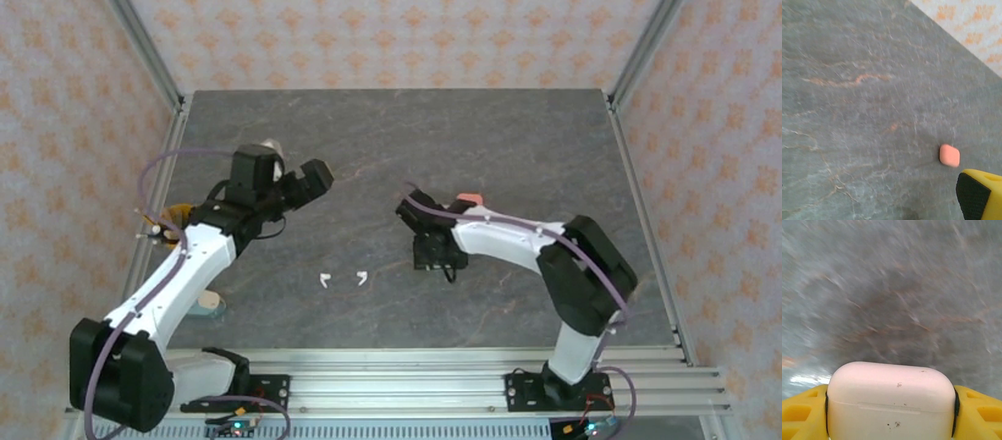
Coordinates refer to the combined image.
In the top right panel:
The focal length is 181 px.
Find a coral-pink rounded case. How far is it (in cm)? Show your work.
Pixel: (949, 155)
Edges: (949, 145), (949, 165)
Span in the image = 165 - 145 = 20 px
Physical span ≈ 4.6 cm
Distance from the camera = focal length × physical span / span in the image = 181 × 4.6 / 20 = 41.6 cm
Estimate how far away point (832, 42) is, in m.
0.308
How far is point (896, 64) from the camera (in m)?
0.389
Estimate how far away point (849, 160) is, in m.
0.285
